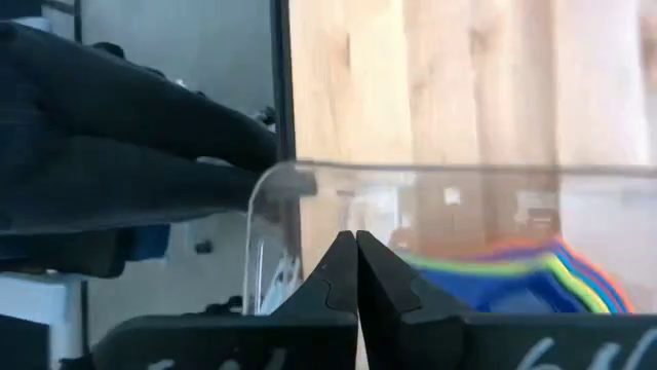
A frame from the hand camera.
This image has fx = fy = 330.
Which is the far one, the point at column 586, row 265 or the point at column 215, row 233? the point at column 215, row 233
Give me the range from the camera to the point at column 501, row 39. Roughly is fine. approximately 23 cm
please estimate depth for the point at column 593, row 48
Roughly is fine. approximately 21 cm
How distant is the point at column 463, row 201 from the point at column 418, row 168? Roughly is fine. approximately 4 cm
